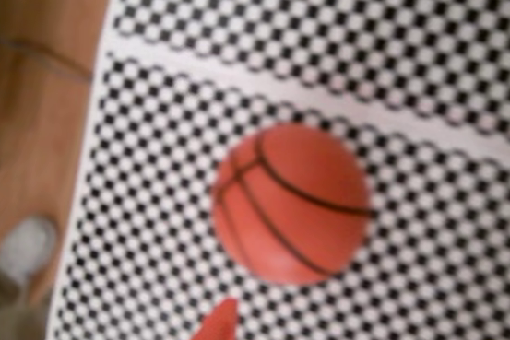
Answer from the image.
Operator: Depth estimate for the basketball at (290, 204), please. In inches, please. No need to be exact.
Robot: 4 in
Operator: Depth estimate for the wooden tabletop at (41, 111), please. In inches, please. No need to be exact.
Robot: 37 in
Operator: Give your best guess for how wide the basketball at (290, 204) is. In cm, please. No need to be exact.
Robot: 6 cm
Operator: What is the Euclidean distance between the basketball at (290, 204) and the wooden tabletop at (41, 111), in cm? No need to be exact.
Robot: 109 cm
